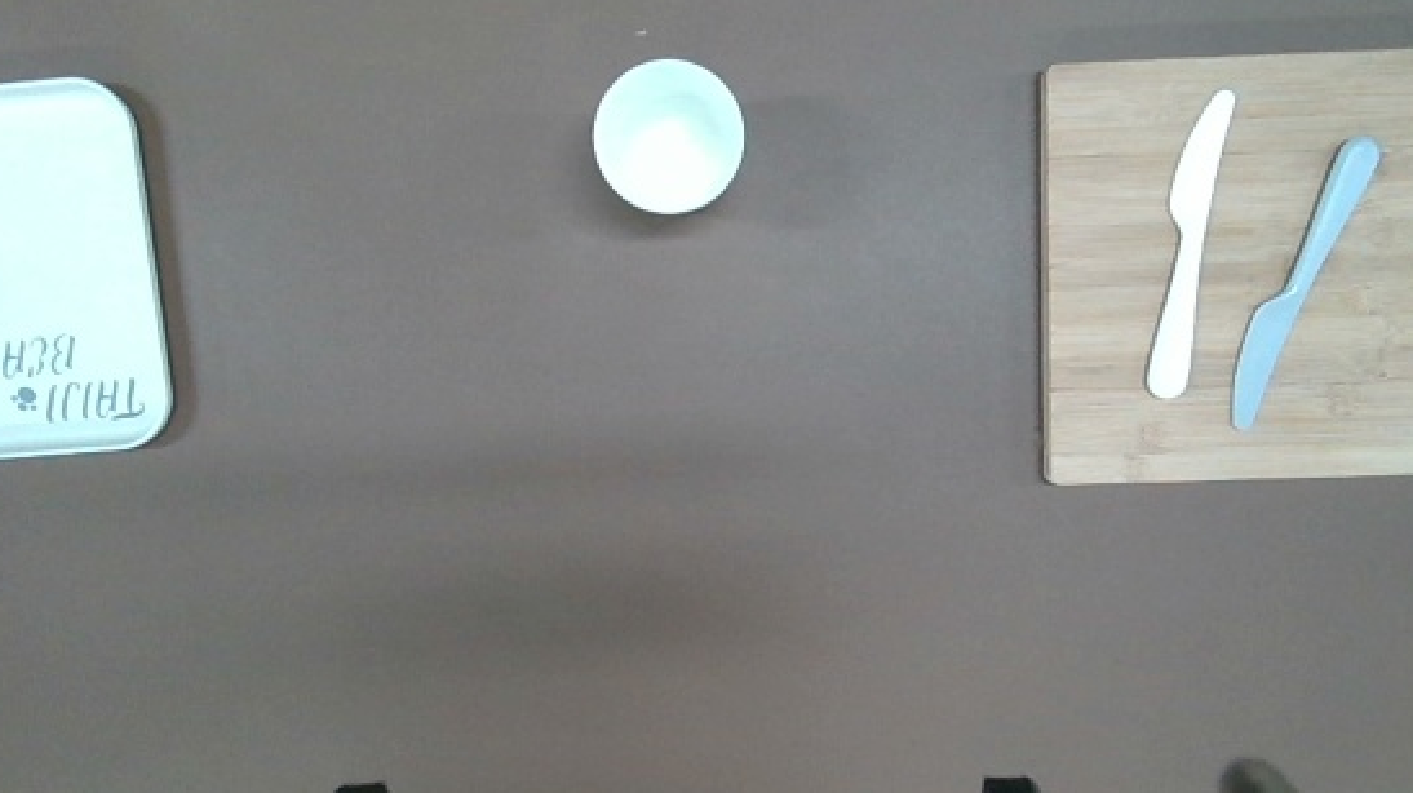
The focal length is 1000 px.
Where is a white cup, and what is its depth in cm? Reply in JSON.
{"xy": [670, 130], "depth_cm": 57.4}
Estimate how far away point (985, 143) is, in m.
0.574
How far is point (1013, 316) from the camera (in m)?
0.583
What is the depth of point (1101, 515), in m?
0.593
